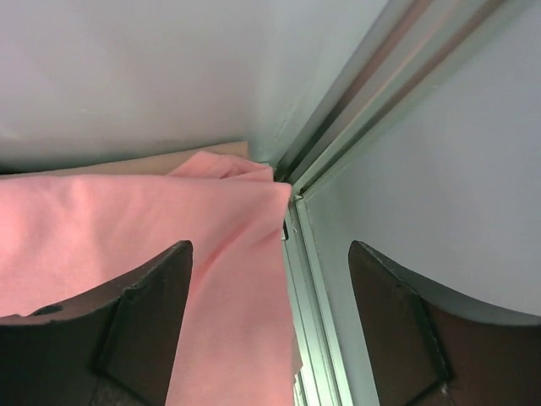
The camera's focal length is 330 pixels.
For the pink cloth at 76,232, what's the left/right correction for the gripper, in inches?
Estimate: 4.2 in to the left.
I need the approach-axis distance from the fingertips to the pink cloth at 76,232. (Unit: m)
About 0.024 m along the axis.
